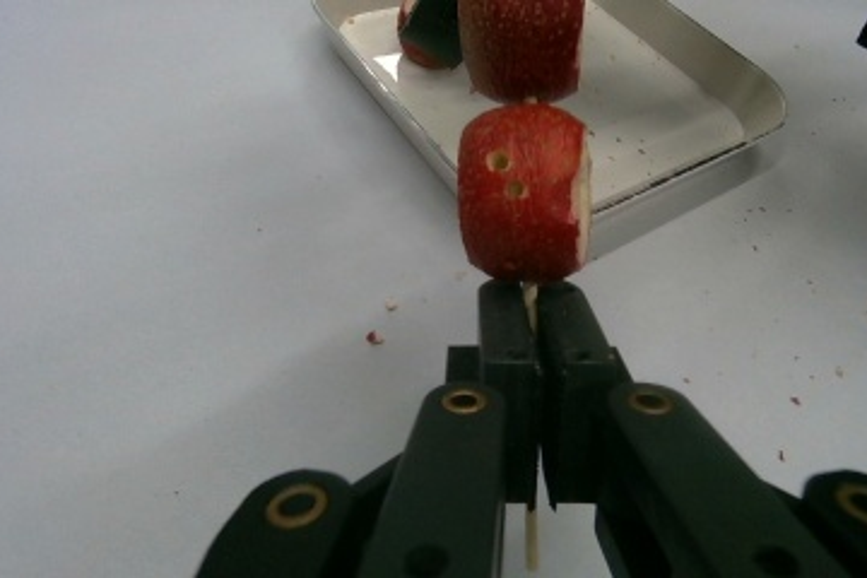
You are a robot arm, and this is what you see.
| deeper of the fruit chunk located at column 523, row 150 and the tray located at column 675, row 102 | The tray. |
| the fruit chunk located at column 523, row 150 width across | 2.1 cm. |
